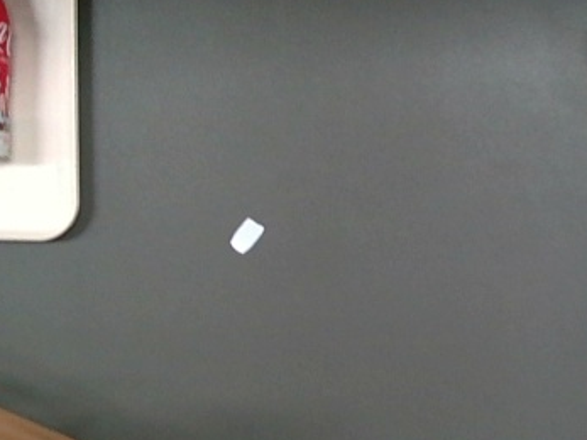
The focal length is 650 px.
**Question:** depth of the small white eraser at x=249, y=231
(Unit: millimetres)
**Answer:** Approximately 565 mm.

